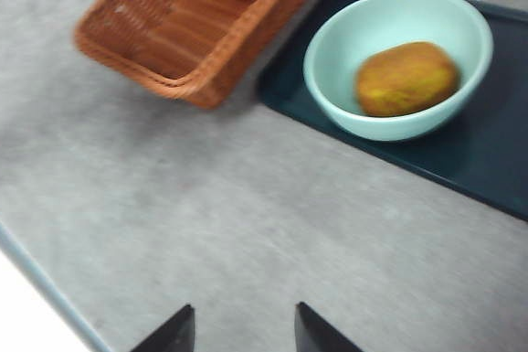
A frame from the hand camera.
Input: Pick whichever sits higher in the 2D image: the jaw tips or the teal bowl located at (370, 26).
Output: The teal bowl located at (370, 26).
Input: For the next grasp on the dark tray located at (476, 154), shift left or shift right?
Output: Right.
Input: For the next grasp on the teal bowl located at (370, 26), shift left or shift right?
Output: Right.
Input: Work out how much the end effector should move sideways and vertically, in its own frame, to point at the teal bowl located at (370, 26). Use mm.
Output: Right by 102 mm, up by 95 mm.
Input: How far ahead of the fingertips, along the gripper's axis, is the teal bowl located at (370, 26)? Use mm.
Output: 262 mm.
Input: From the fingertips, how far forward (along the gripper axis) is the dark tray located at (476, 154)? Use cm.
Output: 19 cm.
